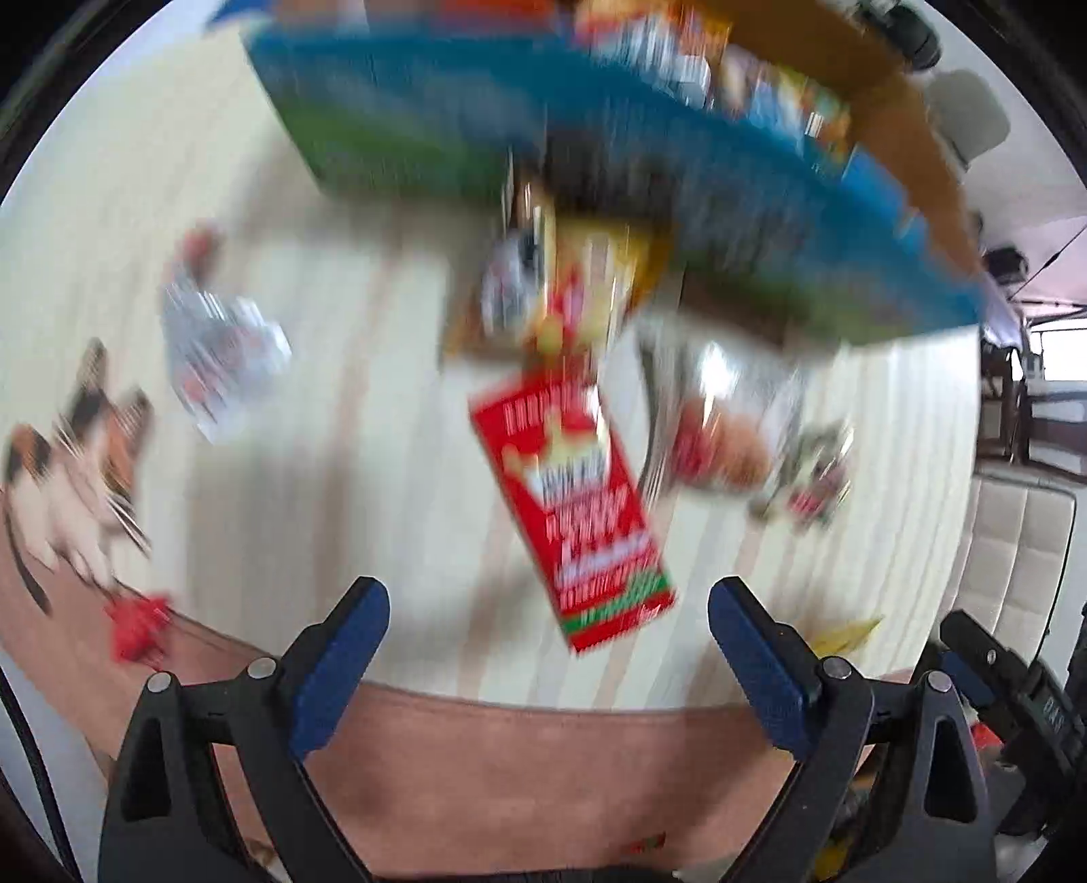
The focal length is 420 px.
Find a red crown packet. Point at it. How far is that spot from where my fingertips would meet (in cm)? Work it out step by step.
Where the fingertips would meet: at (546, 568), depth ≈ 13.1 cm
Red crown packet: at (549, 439), depth ≈ 17.5 cm
Forward = object depth - fingertip depth = 17.5 - 13.1 = 4.4 cm
Right of the fingertips ≈ 0.1 cm
Down from the fingertips ≈ -4.3 cm
Straight-line distance = √(forward² + right² + down²) = √(4.4² + 0.1² + (-4.3)²) = 6.2 cm
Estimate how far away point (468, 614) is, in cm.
17.8
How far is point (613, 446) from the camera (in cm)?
18.1
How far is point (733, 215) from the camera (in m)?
0.13
